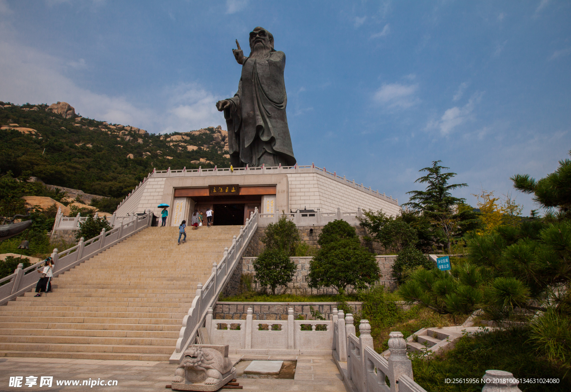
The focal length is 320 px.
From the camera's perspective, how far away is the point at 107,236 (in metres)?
12.6

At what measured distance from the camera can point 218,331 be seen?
674 cm

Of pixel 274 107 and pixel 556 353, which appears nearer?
pixel 556 353

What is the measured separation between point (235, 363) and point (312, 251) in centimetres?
822

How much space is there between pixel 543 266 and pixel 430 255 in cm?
994

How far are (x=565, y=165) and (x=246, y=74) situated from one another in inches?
893

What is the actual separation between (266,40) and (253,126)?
7274mm

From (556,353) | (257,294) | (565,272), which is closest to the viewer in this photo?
(556,353)

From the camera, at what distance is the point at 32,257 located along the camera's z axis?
14.4 meters

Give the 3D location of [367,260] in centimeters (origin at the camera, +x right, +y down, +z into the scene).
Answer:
(246, 192, 945)

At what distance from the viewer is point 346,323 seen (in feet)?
21.1

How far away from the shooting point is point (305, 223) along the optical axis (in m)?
15.6

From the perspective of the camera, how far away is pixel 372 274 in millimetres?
9188

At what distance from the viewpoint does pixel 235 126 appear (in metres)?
23.8

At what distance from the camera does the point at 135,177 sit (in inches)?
1806

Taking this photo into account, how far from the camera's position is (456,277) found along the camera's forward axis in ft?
12.4

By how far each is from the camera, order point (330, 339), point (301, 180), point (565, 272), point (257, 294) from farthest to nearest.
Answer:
point (301, 180)
point (257, 294)
point (330, 339)
point (565, 272)

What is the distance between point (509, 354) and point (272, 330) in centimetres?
417

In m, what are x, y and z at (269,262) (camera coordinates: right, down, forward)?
(-0.49, 2.06, 9.81)

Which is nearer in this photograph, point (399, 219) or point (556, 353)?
point (556, 353)

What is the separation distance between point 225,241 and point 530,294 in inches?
427

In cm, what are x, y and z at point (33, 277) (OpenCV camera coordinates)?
(-720, 233, 904)
